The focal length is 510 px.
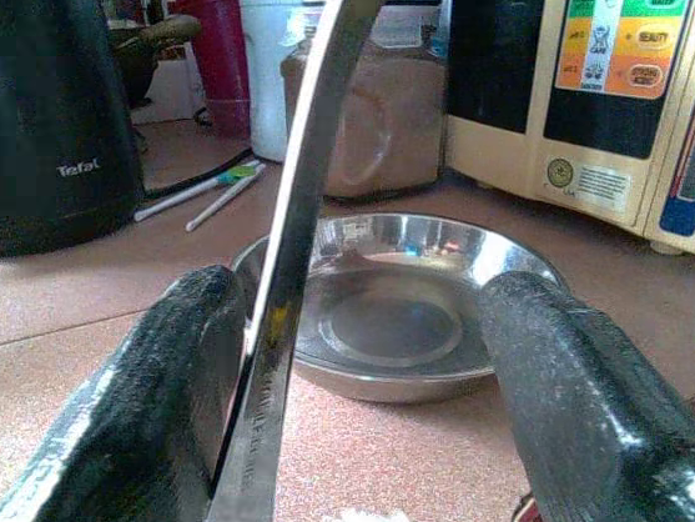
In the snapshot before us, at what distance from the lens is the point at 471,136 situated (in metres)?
0.389

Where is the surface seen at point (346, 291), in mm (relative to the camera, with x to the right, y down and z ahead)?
(-1, 17, 285)

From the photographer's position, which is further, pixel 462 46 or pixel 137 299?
pixel 462 46

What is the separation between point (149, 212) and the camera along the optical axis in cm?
38.5

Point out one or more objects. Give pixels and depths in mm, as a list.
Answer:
- flat steel utensil handle [298,214]: 82 mm
- shallow steel bowl [392,301]: 277 mm

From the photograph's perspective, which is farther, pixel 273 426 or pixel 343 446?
pixel 343 446

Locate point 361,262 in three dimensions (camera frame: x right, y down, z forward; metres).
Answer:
(0.008, 0.001, 0.304)

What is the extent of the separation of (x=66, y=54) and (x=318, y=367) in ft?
0.883

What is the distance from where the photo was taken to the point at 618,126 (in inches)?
11.43

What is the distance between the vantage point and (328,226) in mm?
299

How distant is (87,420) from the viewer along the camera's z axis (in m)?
0.056

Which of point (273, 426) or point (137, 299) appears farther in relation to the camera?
point (137, 299)

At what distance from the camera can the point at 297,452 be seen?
183 millimetres

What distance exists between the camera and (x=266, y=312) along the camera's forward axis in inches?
3.35

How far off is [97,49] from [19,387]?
0.225 m

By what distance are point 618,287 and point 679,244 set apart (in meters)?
0.039

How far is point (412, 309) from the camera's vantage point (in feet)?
0.883
